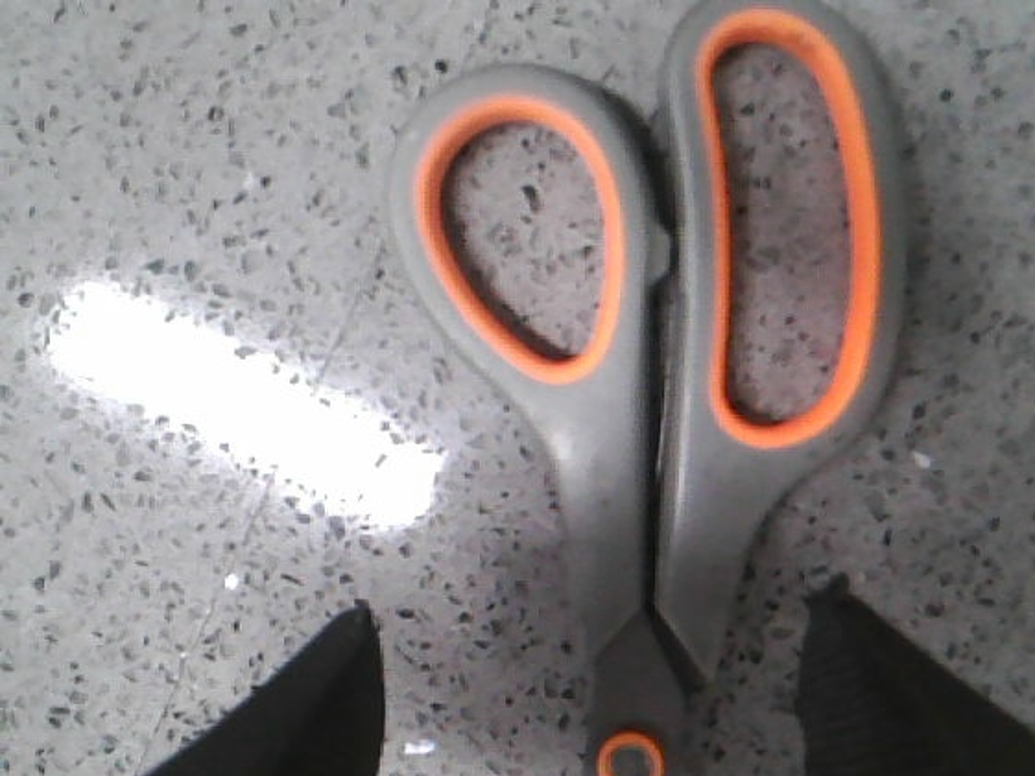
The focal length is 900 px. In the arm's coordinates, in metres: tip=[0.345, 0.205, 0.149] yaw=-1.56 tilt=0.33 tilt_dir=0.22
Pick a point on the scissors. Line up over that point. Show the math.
Scissors: at (661, 535)
Spot straight below the gripper: (611, 620)
Offset right in the picture ~ 0.008 m
Offset up in the picture ~ 0.013 m
Picture right, in the arm's axes = (cos(yaw), sin(yaw)) = (cos(-1.56), sin(-1.56)) = (0.011, -1.000)
Picture up, in the arm's axes = (-sin(yaw), cos(yaw)) = (1.000, 0.011)
Move = offset right * picture right + offset up * picture up = 0.008 * (0.011, -1.000) + 0.013 * (1.000, 0.011) = (0.013, -0.008) m
Target = tip + move = (0.345, 0.205) + (0.013, -0.008) = (0.358, 0.197) m
Length of the move = sqrt(0.013**2 + (-0.008)**2) = 0.015 m
Already lined up (within 0.02 m)? 0.015 < 0.02, so yes
